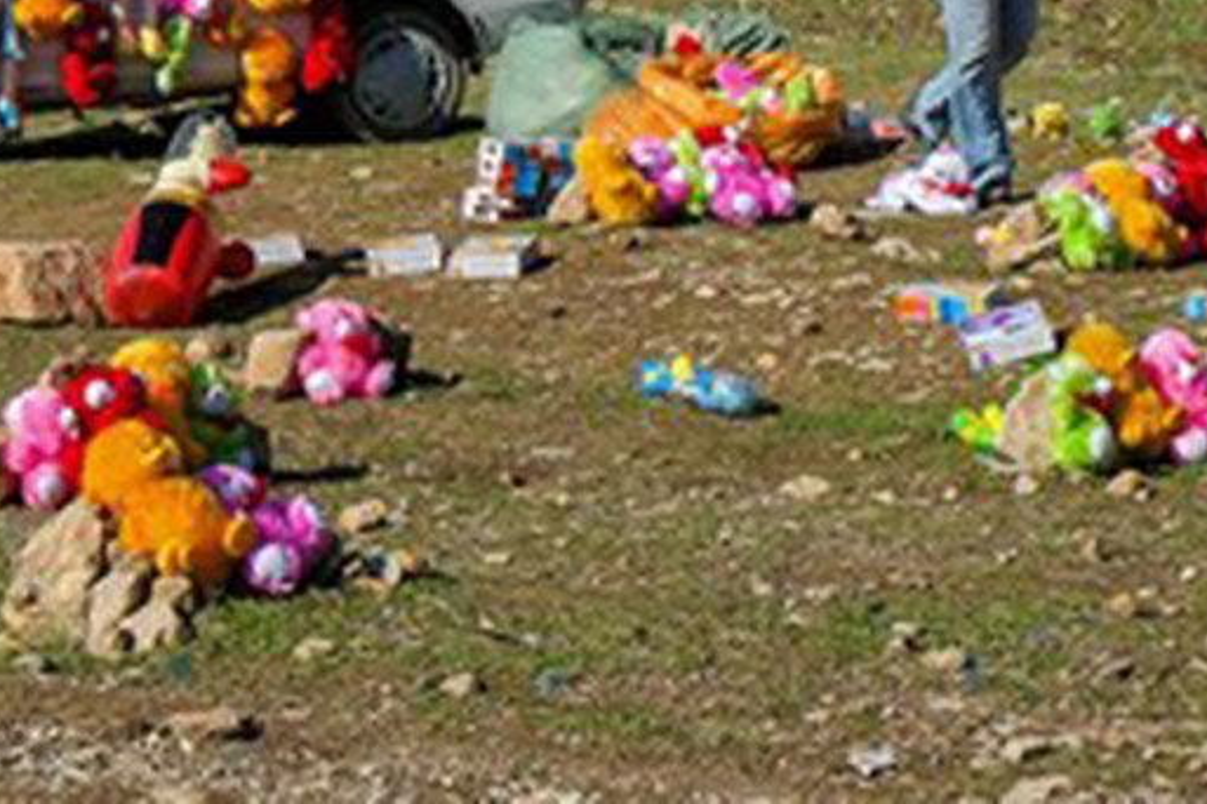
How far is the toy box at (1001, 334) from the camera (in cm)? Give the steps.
Opposite edges: (964, 357), (1055, 323)
Actual size ~ 27.5 cm
Apparent size = sqrt((1055 - 964)**2 + (357 - 323)**2) = 97 px
Focal length ~ 3970 px
Depth = focal length * actual size / apparent size = 3970 * 27.5 / 97 = 1125.5 cm
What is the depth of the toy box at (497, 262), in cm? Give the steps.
Opposite edges: (445, 259), (540, 259)
Actual size ~ 32.0 cm
Apparent size = 540 - 445 = 95 px
Depth = focal length * actual size / apparent size = 3970 * 32.0 / 95 = 1337.3 cm
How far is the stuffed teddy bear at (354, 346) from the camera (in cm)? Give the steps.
Opposite edges: (337, 298), (337, 405)
Actual size ~ 31.4 cm
Apparent size = 405 - 298 = 107 px
Depth = focal length * actual size / apparent size = 3970 * 31.4 / 107 = 1165.0 cm
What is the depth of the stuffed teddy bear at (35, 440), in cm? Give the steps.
Opposite edges: (40, 383), (40, 511)
Actual size ~ 32.2 cm
Apparent size = 511 - 383 = 128 px
Depth = focal length * actual size / apparent size = 3970 * 32.2 / 128 = 998.7 cm
